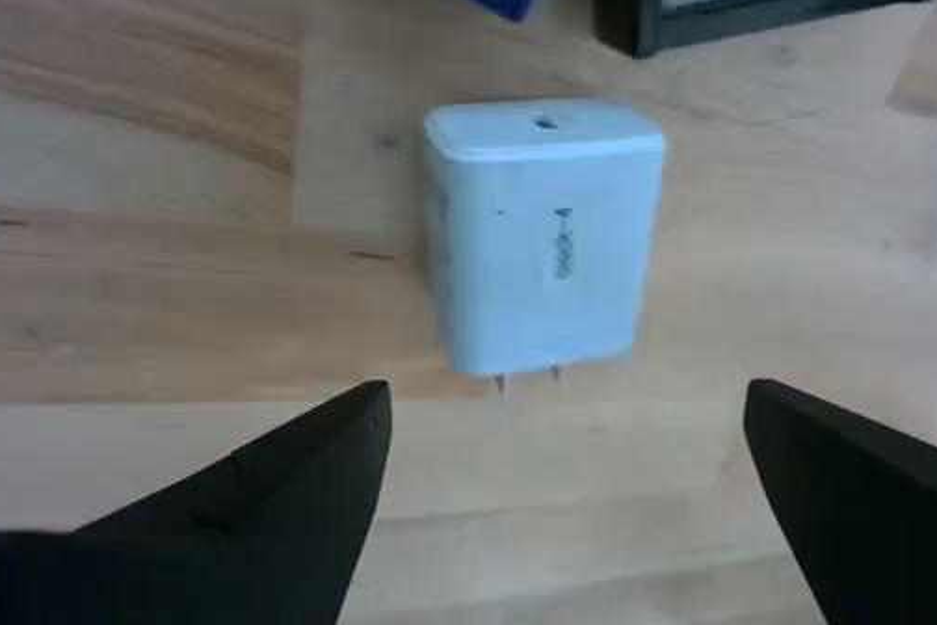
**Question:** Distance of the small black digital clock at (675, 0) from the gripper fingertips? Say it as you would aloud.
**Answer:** three inches

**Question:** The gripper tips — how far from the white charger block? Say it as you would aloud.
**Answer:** two inches

